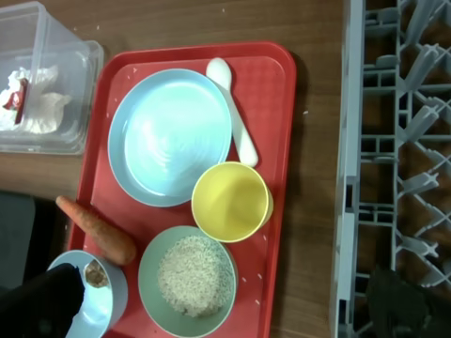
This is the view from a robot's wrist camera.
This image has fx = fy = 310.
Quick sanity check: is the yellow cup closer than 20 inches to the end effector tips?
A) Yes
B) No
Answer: A)
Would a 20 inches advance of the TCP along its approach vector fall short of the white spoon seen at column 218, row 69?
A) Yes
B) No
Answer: B)
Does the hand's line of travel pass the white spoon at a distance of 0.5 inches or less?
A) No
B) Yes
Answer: A)
